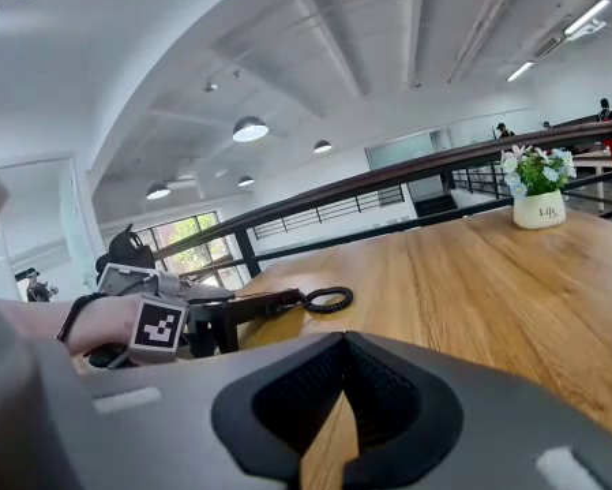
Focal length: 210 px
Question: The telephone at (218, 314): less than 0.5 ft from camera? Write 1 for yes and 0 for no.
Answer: 0

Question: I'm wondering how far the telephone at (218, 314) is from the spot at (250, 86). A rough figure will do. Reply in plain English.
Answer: Around 14 ft.

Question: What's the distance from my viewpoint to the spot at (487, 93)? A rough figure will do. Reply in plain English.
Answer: The depth is 11 ft.

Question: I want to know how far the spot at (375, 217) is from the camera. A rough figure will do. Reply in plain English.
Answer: 18 ft or so.

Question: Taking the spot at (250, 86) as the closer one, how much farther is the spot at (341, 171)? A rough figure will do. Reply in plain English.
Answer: Just about 8 ft.

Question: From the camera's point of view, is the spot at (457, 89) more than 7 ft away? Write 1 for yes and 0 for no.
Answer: 1

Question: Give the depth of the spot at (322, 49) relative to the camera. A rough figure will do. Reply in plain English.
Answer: Approximately 9 ft.

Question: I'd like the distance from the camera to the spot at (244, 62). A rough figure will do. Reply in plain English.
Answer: Roughly 9 ft.

